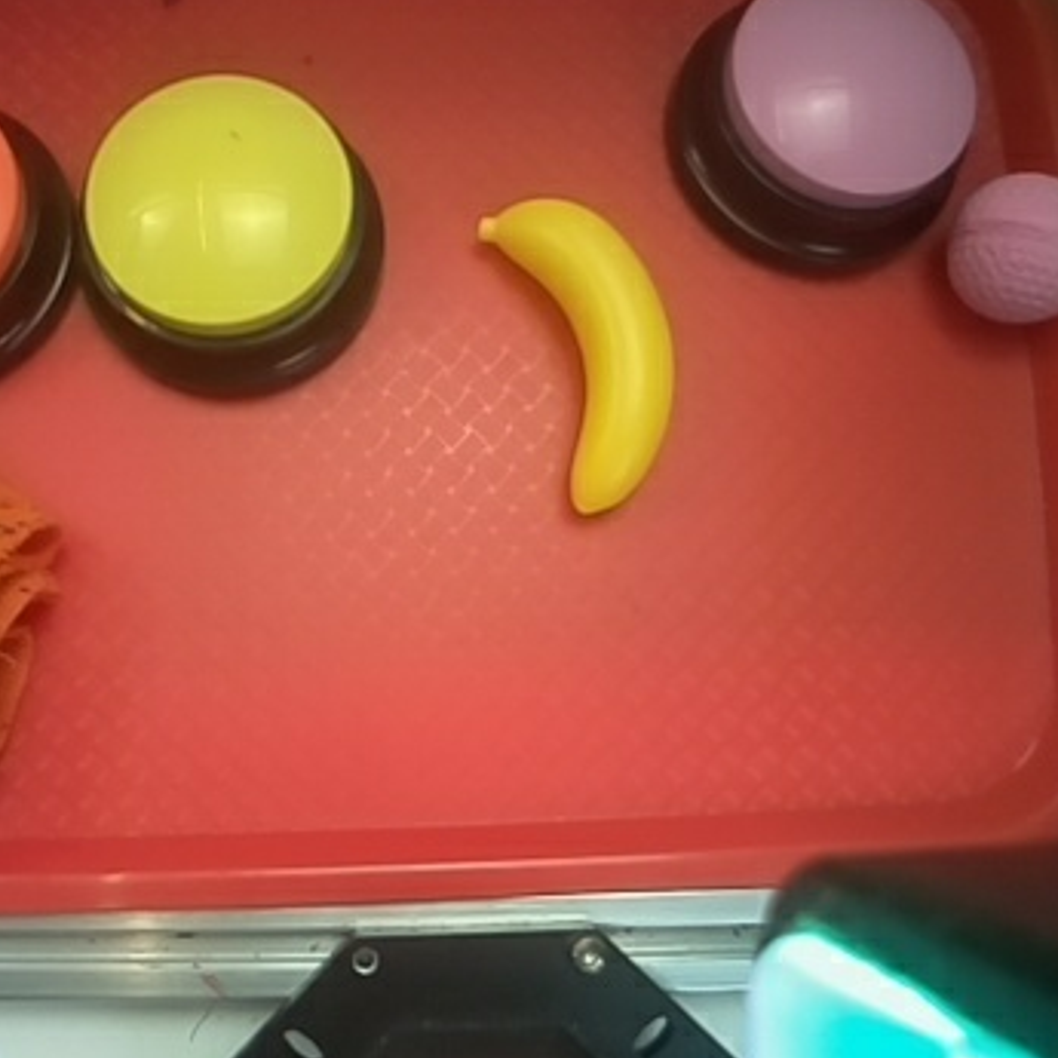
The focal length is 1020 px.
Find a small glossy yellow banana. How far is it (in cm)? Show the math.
Location: (599, 345)
Edge pixels: (546, 200), (643, 481)
Span in pixels = sqrt((643 - 546)**2 + (481 - 200)**2) = 297 px
Actual span ~ 8.1 cm
Depth = focal length * actual span / span in pixels = 1020 * 8.1 / 297 = 27.8 cm
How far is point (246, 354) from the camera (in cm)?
26.9
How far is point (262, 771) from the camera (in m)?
0.28
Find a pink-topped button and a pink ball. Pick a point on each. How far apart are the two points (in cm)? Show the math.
Pink-topped button: pixel (844, 99), depth ~ 26.1 cm
Pink ball: pixel (1019, 249), depth ~ 26.1 cm
Difference in the image plane ~ 6.2 cm
Depth difference = 26.1 - 26.1 = 0.0 cm
Total distance = sqrt(difference in the image plane**2 + depth difference**2) = sqrt(6.2**2 + 0.0**2) = 6.2 cm
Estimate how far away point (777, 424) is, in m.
0.29
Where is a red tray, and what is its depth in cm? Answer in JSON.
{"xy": [378, 734], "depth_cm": 28.5}
